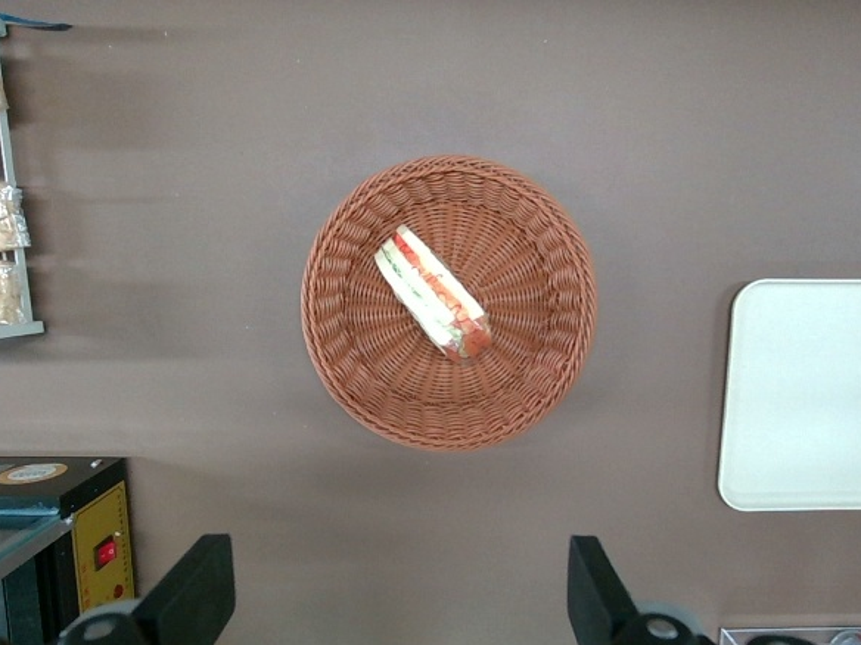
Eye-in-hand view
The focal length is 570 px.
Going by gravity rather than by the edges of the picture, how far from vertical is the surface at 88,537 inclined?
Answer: Roughly 2°
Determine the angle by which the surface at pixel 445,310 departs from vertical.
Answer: Roughly 60°
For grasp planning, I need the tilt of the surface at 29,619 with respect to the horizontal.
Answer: Roughly 0°
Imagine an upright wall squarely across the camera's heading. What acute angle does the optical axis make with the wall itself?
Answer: Roughly 5°
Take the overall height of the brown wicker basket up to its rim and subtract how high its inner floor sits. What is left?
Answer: Roughly 45 millimeters
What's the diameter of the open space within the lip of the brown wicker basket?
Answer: Roughly 274 millimeters
